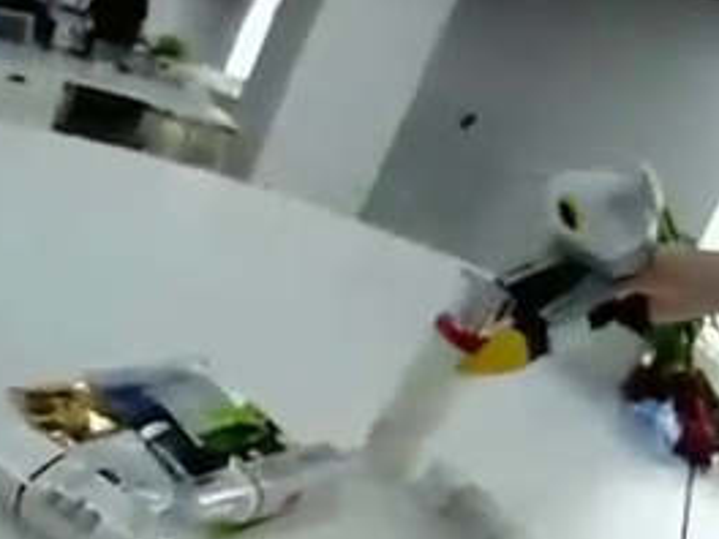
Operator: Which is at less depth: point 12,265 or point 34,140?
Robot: point 12,265
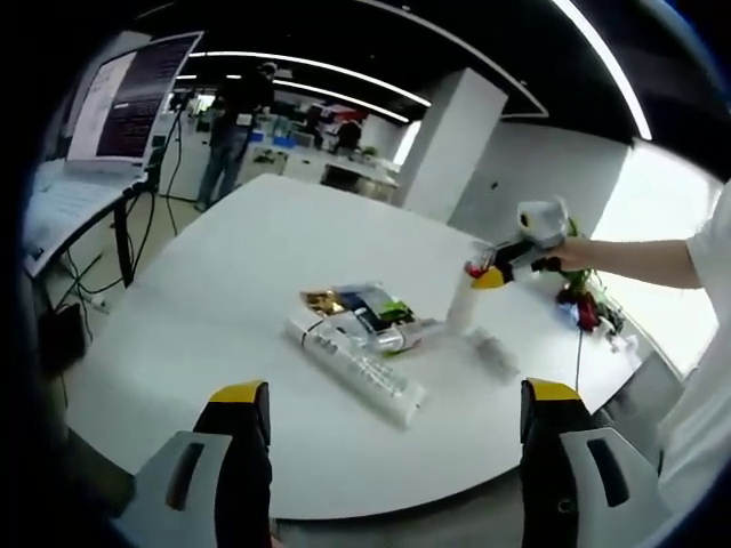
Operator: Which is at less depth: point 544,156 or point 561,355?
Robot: point 561,355
